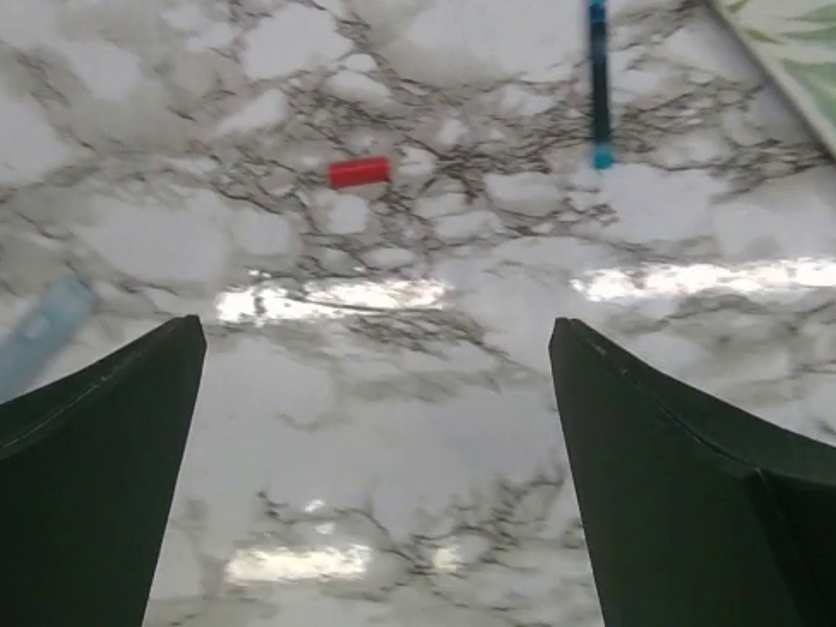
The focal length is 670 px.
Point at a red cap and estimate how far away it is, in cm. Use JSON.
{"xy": [372, 170], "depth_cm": 34.1}
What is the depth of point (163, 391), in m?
0.125
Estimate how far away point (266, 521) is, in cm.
32.8
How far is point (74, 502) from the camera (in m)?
0.092
